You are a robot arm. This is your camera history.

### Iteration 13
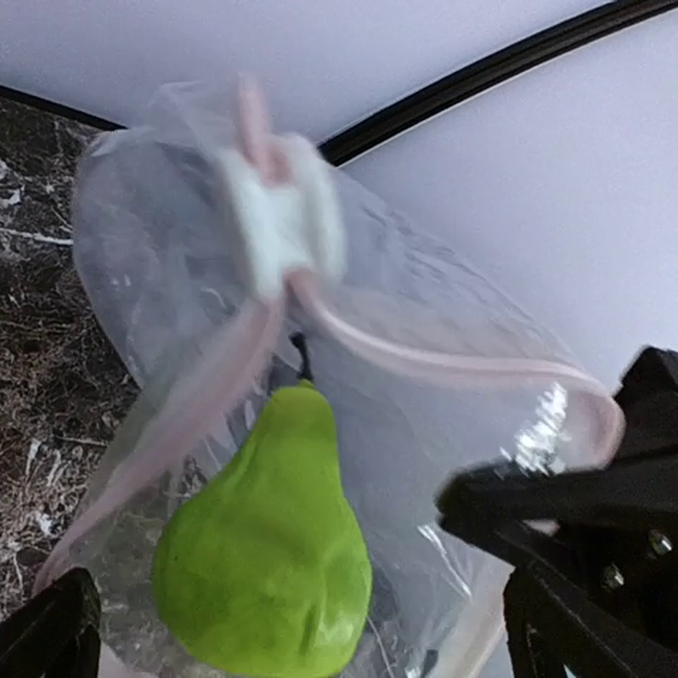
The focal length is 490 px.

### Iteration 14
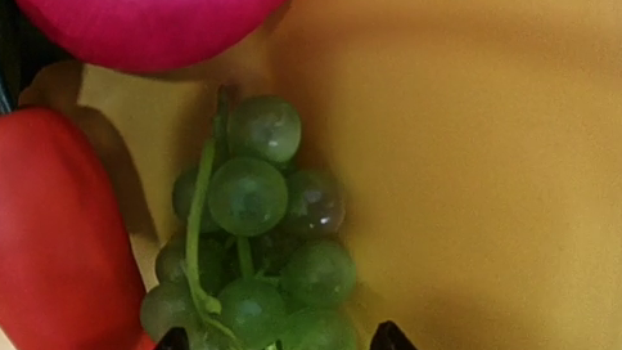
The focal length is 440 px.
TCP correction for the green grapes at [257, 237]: left by 0.006 meters, up by 0.015 meters
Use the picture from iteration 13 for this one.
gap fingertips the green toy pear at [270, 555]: 0.020 meters
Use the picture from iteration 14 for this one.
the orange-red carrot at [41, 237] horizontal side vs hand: left
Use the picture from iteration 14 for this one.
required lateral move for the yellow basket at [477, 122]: right
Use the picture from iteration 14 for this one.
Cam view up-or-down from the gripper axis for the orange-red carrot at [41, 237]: up
